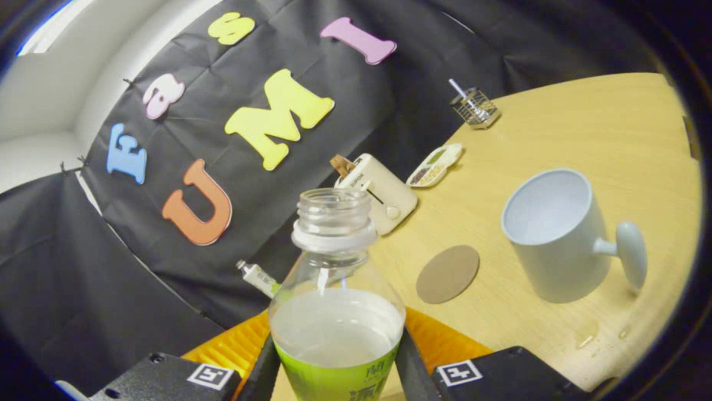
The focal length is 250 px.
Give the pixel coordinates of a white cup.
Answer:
(557, 234)

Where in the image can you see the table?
(607,157)

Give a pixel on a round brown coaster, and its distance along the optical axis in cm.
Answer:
[446, 273], 30.4 cm

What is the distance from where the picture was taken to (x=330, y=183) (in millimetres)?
842

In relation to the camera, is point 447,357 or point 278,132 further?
point 278,132

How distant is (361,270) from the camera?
9.5 cm

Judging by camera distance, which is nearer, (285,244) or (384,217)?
(384,217)

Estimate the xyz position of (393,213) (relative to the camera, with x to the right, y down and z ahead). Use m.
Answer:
(0.080, 0.031, 0.528)

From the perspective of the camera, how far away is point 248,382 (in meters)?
0.06

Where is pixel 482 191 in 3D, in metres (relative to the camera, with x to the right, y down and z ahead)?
(0.237, -0.020, 0.417)

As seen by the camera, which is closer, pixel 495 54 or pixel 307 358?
pixel 307 358

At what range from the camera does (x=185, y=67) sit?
0.75 meters

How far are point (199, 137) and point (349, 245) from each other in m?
1.00

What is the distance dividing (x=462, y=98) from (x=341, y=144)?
0.44 m

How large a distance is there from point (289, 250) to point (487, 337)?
0.80 meters

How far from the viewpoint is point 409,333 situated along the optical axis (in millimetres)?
100

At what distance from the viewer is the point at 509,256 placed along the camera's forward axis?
23.8 centimetres

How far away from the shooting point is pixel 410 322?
0.11 metres

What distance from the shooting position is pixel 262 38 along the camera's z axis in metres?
0.76
